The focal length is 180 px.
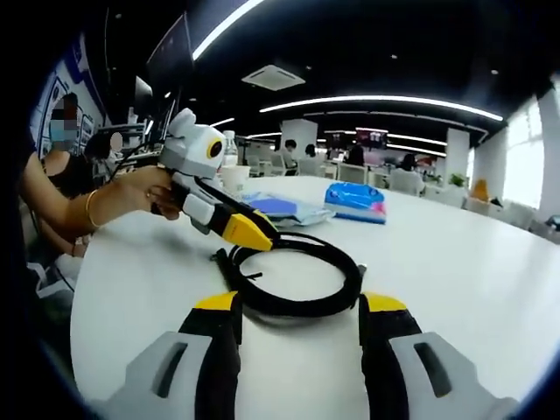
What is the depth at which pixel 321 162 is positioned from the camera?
3.29 meters

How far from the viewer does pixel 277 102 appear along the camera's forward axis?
167.82 inches

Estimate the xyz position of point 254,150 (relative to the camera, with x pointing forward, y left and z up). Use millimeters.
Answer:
(4944, 1212, 1748)

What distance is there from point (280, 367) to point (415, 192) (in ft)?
10.47

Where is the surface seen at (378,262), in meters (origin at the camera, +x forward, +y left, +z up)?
(0.216, -0.103, -0.062)

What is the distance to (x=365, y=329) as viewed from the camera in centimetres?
7.3

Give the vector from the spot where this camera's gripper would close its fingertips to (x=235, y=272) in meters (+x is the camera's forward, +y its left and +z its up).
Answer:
(0.024, 0.065, 0.003)

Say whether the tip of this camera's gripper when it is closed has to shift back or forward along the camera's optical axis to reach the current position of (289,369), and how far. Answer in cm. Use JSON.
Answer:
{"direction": "back", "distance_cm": 4.6}

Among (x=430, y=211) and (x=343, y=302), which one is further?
(x=430, y=211)

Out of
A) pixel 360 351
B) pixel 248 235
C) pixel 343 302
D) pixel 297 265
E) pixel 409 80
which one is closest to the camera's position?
pixel 360 351

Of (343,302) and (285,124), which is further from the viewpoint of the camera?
(285,124)

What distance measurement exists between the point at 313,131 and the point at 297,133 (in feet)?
1.45

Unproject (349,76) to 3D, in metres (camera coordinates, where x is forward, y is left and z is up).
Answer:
(2.984, -1.074, 2.819)

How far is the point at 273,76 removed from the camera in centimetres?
286.0

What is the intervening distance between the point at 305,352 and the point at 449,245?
1.105ft

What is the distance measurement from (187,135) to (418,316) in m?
0.31

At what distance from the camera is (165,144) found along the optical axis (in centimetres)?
17.8

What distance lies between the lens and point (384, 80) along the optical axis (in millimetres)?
2808

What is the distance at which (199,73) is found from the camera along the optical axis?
2638 mm

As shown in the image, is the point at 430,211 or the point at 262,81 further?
the point at 262,81

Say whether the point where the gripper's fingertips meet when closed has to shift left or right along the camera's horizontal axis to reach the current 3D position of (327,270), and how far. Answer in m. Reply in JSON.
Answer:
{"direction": "right", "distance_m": 0.022}

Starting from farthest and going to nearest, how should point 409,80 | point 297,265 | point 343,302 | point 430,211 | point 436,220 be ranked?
point 409,80
point 430,211
point 436,220
point 297,265
point 343,302

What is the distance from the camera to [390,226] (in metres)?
0.36

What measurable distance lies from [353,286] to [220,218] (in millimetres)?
137

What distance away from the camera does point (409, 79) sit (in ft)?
8.19

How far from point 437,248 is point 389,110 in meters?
5.04

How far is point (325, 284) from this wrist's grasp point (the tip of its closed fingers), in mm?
48
